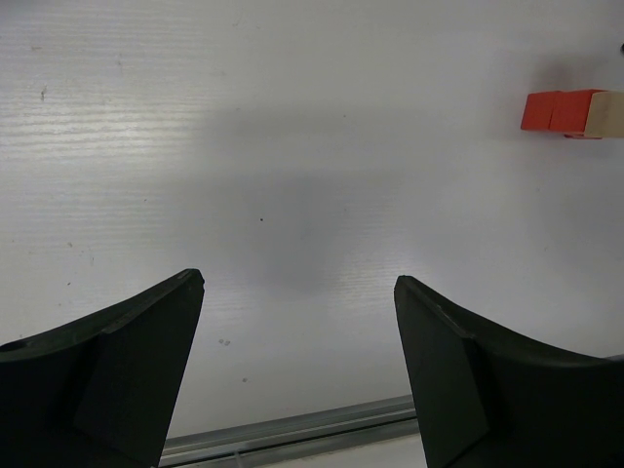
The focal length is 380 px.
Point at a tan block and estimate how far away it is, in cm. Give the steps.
Location: (605, 117)
Endpoints: (603, 92), (603, 136)
Span in the image = 136 - 92 = 44 px
Physical span ≈ 3.0 cm
Distance = focal length × physical span / span in the image = 380 × 3.0 / 44 = 25.9 cm
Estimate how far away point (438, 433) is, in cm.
9.7
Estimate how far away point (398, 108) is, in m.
0.29
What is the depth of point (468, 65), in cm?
30.0
